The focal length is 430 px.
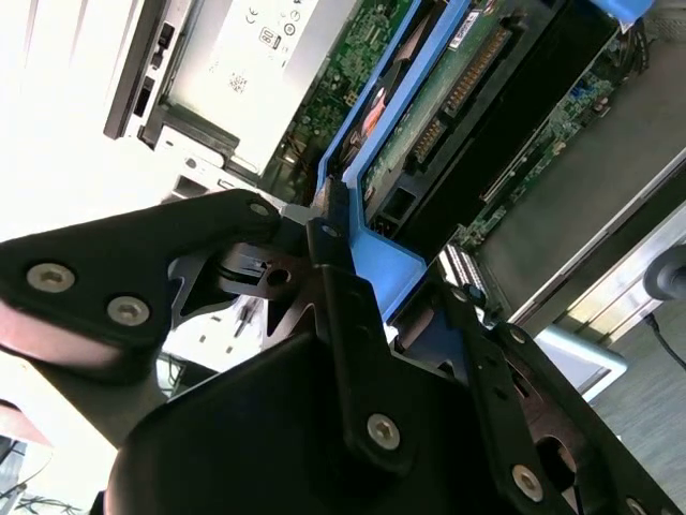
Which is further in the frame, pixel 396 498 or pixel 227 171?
pixel 227 171

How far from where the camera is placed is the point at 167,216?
91mm

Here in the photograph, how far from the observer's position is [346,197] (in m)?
0.153

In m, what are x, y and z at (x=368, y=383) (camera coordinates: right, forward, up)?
(0.004, 0.072, -0.022)

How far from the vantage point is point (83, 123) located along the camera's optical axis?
0.436 meters

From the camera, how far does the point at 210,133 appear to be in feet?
0.925

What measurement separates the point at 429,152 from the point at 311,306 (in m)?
0.064

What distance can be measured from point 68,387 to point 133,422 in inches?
0.43

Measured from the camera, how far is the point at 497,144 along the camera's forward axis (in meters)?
0.123

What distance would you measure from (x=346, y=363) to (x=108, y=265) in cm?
4.4

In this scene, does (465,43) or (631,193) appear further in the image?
(631,193)

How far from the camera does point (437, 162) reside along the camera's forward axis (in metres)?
0.128

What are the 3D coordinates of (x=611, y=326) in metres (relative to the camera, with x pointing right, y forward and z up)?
(0.367, 0.572, -0.098)

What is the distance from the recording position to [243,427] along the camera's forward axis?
2.46 inches

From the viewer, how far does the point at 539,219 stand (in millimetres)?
405

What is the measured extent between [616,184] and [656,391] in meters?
2.022

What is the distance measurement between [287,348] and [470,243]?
17.22 inches

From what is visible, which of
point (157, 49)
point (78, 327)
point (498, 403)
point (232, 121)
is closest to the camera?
point (78, 327)

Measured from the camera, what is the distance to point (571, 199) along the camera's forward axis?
0.373 metres

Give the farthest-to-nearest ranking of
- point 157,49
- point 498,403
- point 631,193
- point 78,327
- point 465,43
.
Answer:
point 631,193, point 157,49, point 465,43, point 498,403, point 78,327

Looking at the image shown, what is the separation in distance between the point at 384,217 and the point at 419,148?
24mm

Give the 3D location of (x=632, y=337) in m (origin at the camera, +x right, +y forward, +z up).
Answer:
(1.166, 1.681, -0.331)
